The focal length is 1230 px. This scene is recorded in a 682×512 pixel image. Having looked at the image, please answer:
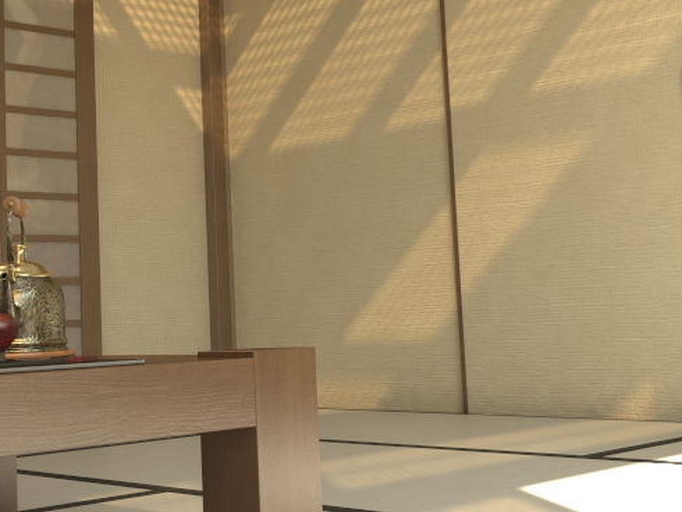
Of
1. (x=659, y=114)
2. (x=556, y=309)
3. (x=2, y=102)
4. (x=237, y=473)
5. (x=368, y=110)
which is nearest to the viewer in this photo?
(x=237, y=473)

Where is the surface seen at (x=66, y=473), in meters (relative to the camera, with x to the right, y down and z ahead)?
(-0.74, 0.59, 3.33)

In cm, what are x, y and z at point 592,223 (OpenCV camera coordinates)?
(91, -12, 457)

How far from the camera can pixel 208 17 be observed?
5.93 metres

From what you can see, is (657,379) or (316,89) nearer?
(657,379)

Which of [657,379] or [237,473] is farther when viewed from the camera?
[657,379]

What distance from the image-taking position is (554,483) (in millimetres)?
2873

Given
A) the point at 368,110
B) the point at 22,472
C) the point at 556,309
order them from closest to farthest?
the point at 22,472
the point at 556,309
the point at 368,110

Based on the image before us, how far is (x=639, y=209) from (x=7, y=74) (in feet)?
8.48

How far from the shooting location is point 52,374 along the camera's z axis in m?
1.58

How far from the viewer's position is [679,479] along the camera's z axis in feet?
9.45

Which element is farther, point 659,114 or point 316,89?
point 316,89

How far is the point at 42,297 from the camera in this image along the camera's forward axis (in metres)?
2.19

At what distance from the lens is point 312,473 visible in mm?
1906

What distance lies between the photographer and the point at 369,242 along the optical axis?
210 inches

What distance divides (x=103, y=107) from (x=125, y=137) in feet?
0.57

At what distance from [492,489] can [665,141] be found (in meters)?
1.97

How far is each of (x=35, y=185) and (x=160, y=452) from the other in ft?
5.80

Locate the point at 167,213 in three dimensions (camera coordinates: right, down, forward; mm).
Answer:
(-814, -199, 5759)

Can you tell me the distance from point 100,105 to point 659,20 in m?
2.48

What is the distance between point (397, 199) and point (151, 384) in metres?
3.61

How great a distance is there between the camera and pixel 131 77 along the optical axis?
5.65m

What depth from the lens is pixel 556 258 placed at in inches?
184
